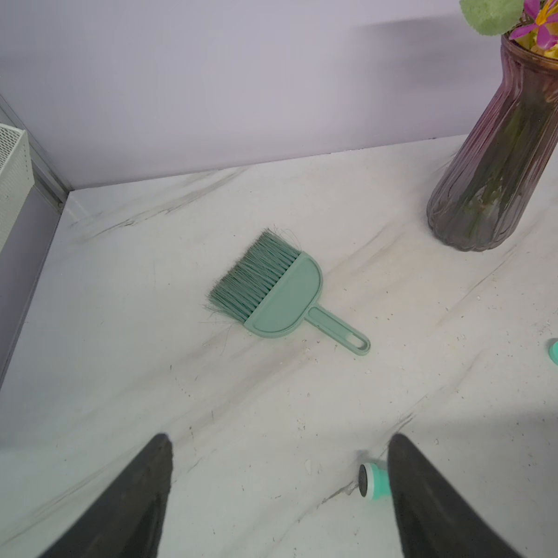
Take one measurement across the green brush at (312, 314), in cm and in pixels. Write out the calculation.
True size ≈ 19.1 cm
Edge pixels: (235, 265), (369, 350)
Size in pixels = √((369 − 235)² + (350 − 265)²) = 159 px
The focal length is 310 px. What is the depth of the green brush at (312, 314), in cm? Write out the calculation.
Distance from the camera = focal length × true size / size in pixels = 310 × 19.1 / 159 = 37.2 cm
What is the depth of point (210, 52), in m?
0.411
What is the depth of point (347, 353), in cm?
35.0
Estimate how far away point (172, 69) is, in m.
0.422
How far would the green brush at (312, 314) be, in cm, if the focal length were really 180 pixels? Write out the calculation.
Distance from the camera = focal length × true size / size in pixels = 180 × 19.1 / 159 = 21.6 cm
